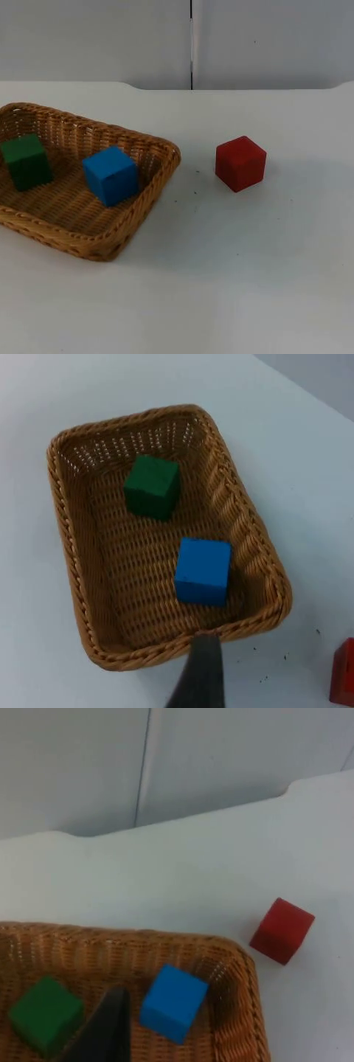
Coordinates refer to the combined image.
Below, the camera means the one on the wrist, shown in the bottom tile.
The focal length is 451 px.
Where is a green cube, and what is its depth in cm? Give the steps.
Pixel: (45, 1015)
Edge pixels: (25, 1040), (69, 991)
Size in pixels = sqrt((69 - 25)**2 + (1040 - 991)**2) = 66 px
Real size ~ 5.9 cm
Depth = focal length * real size / size in pixels = 451 * 5.9 / 66 = 40.3 cm
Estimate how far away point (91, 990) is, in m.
0.48
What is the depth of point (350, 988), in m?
0.53
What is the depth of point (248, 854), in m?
0.66
